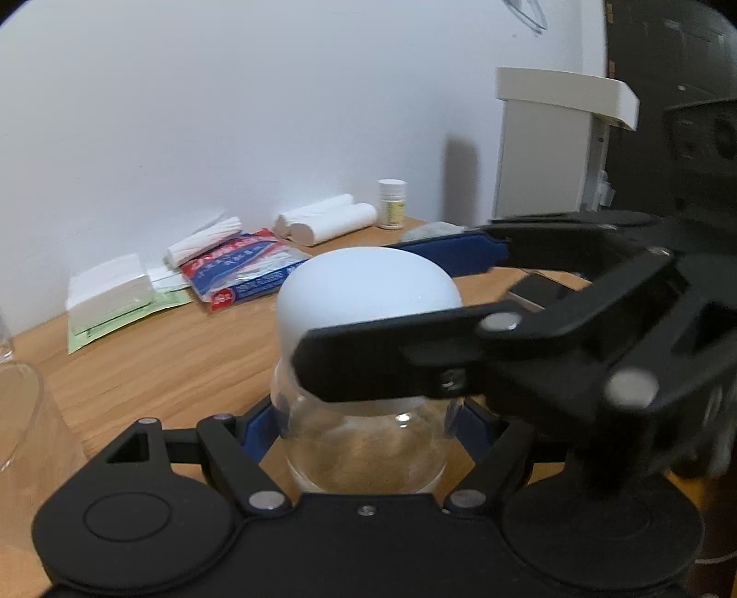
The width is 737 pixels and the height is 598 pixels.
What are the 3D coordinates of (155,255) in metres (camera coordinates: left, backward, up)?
(0.257, -0.351, 0.069)

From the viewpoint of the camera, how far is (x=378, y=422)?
0.096 meters

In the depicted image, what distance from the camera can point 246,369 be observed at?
0.749 ft

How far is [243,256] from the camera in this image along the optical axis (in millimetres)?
329

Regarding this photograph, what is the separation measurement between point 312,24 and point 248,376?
1.515 feet

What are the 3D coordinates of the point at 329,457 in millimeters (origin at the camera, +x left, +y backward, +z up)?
(12, -100, -45)

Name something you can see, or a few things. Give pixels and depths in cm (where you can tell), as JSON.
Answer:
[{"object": "clear glass bottle", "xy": [364, 453]}, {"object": "red-blue packet", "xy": [240, 269], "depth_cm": 31.0}, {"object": "white domed cap", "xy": [369, 288], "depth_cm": 9.5}, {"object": "drinking glass", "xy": [21, 414]}, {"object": "pill bottle", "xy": [392, 203], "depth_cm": 46.8}]

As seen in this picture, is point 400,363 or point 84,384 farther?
point 84,384

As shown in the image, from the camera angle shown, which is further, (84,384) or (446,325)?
(84,384)

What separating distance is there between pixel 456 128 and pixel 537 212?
0.876 feet

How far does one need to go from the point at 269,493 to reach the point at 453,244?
0.377 ft

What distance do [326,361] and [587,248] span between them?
0.343 ft

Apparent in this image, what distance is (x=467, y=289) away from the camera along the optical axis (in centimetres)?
33.9

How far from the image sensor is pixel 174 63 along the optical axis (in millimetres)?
262

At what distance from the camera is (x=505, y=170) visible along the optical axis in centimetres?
54.3

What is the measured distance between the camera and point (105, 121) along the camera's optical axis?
240 millimetres

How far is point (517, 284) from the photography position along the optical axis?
0.321 meters

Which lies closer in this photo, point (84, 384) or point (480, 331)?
point (480, 331)
